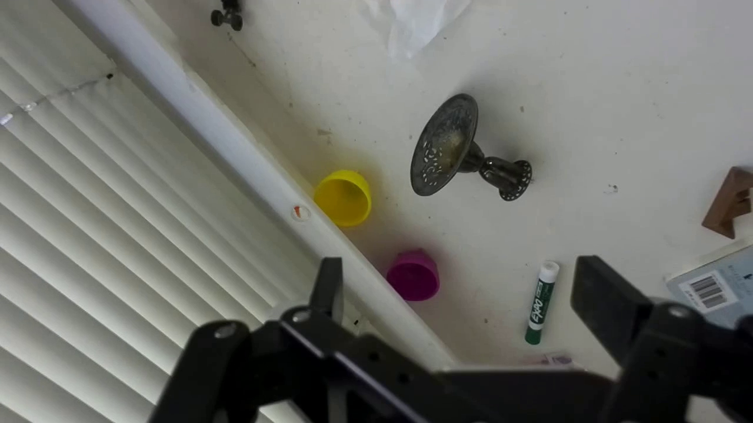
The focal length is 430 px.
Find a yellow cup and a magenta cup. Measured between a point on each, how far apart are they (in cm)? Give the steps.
Yellow cup: at (343, 199), depth ~ 46.5 cm
Magenta cup: at (413, 275), depth ~ 50.9 cm
Offset across the image ~ 11.9 cm
Depth offset = 50.9 - 46.5 = 4.4 cm
Straight-line distance = sqrt(offset across the image**2 + depth offset**2) = sqrt(11.9**2 + 4.4**2) = 12.7 cm
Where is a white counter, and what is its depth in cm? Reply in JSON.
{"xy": [588, 128], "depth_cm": 39.0}
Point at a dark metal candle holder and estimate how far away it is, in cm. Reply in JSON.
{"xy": [450, 150], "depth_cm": 38.0}
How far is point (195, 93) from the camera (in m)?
0.361
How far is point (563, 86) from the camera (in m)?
0.375
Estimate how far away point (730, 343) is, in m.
0.110
